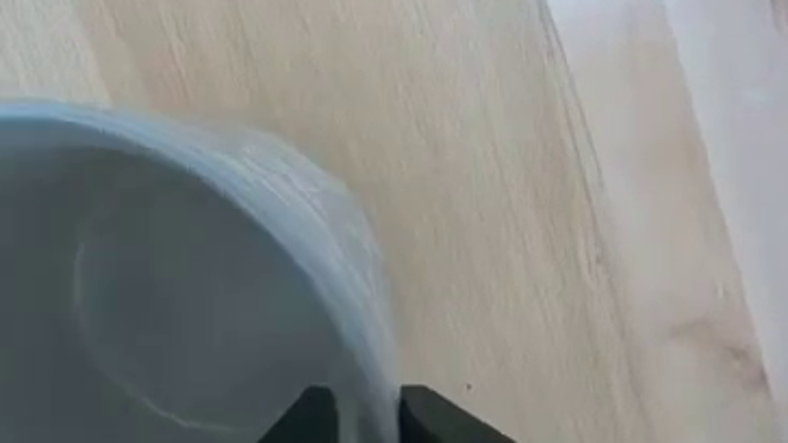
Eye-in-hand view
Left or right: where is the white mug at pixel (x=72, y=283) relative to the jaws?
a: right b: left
b: left
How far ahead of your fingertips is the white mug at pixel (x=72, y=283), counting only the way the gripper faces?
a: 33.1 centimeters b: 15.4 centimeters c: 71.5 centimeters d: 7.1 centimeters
d: 7.1 centimeters
